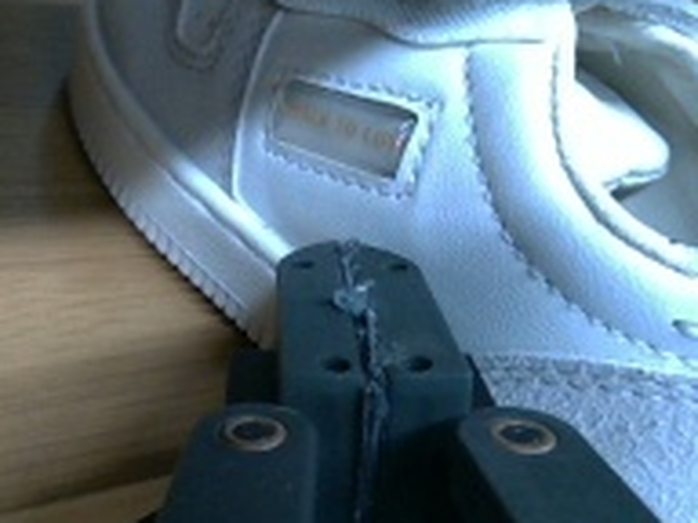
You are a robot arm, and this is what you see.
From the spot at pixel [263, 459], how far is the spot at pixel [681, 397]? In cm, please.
About 6.1 cm.
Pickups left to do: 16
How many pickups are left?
16 pickups
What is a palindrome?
A palindrome is a word or phrase that reads the same forwards and backwards.
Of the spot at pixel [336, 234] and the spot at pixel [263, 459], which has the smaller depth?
The spot at pixel [263, 459].
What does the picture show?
A dark gripper with its jaws together is in front of a pale shoe with stitched panels, with a wood-grain surface at the left.
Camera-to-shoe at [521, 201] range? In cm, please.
About 10.8 cm.
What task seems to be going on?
Reaching toward a shoe
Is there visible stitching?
Yes, there is visible stitching.
